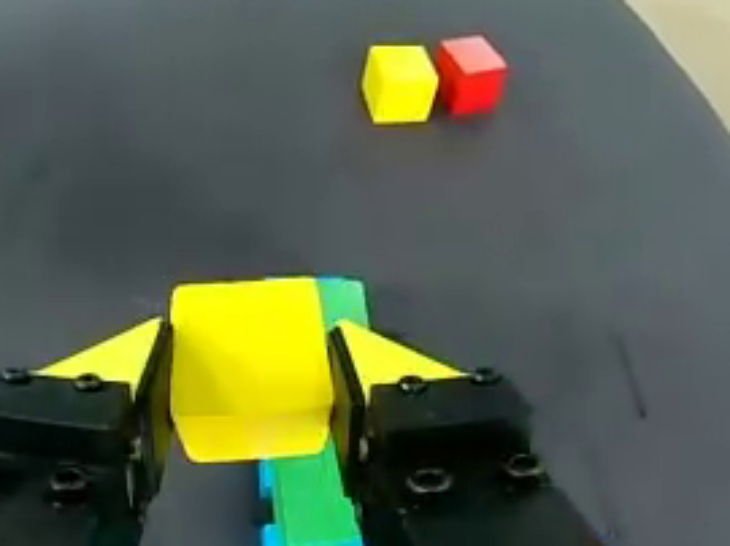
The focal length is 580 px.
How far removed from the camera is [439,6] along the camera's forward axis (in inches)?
14.60

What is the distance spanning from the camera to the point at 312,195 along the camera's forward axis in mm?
263

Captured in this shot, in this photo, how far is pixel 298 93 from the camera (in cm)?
29.9

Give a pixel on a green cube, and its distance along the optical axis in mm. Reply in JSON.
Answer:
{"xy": [314, 495], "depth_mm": 137}

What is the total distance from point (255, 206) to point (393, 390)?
0.183m

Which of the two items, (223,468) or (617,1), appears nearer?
(223,468)

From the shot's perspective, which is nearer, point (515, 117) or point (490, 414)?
point (490, 414)

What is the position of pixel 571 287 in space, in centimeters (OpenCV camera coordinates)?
(9.7, 1.1, 25.9)

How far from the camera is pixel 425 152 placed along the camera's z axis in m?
0.290

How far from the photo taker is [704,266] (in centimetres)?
27.9

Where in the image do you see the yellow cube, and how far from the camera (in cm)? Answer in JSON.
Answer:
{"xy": [250, 363], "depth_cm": 10.0}

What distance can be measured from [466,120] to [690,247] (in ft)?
0.494

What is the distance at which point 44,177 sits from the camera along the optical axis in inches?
9.40

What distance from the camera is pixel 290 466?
0.140 m

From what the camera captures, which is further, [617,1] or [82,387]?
[617,1]

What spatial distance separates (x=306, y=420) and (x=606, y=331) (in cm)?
19.0

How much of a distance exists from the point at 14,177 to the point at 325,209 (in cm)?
15.1

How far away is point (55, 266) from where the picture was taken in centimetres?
21.7

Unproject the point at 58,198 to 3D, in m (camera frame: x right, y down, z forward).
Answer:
(-0.140, -0.029, 0.235)
